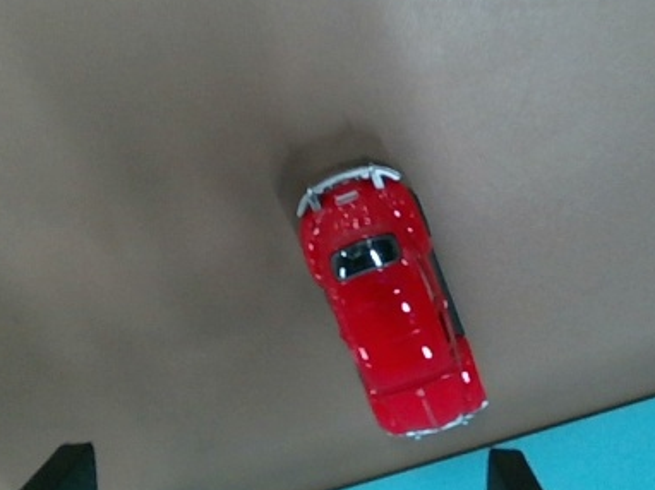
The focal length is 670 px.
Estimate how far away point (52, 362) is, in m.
0.28
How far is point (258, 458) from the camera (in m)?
0.29
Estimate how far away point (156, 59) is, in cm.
23.5
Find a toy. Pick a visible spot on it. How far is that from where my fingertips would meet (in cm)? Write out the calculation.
Where the fingertips would meet: pixel (298, 465), depth ≈ 16.4 cm
Toy: pixel (366, 242), depth ≈ 22.6 cm
Forward = object depth − fingertip depth = 22.6 − 16.4 = 6.2 cm
Right of the fingertips ≈ 1.9 cm
Down from the fingertips ≈ -5.3 cm
Straight-line distance = √(forward² + right² + down²) = √(6.2² + 1.9² + (-5.3)²) = 8.4 cm
